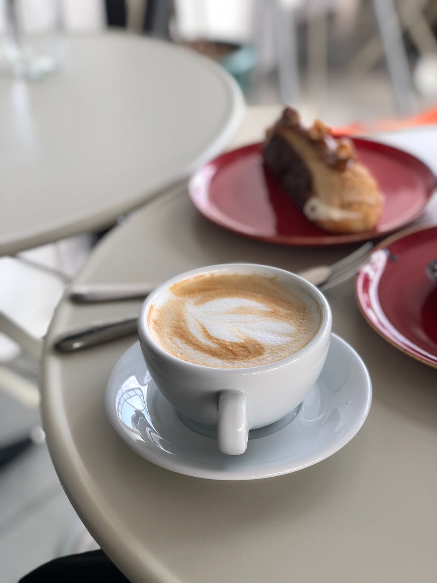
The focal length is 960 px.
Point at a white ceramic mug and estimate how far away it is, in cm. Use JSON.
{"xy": [238, 386], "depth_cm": 46.5}
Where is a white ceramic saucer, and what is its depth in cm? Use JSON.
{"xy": [264, 446], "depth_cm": 48.3}
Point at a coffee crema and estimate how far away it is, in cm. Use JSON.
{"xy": [232, 320], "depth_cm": 51.2}
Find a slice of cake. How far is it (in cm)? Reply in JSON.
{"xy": [322, 175], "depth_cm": 72.3}
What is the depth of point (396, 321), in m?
0.58
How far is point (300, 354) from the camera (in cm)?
47.4
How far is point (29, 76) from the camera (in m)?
1.04
